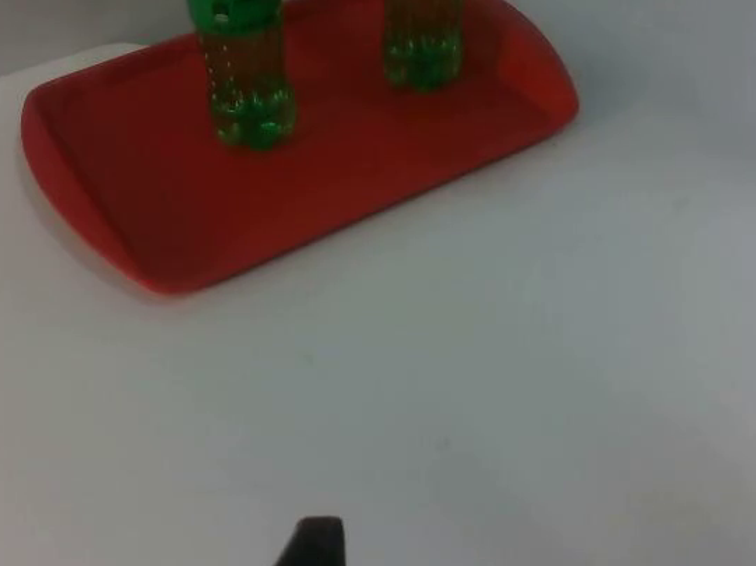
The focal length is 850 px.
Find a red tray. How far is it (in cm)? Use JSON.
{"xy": [186, 211], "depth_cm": 57.2}
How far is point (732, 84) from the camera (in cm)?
66.4
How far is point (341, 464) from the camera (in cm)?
44.9
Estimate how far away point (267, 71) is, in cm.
57.4
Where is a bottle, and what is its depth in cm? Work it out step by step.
Pixel: (236, 20)
Edge pixels: (207, 70), (282, 61)
Size in the image = sqrt((282 - 207)**2 + (70 - 61)**2) = 76 px
True size ~ 5.0 cm
Distance = focal length * true size / size in the image = 850 * 5.0 / 76 = 55.9 cm
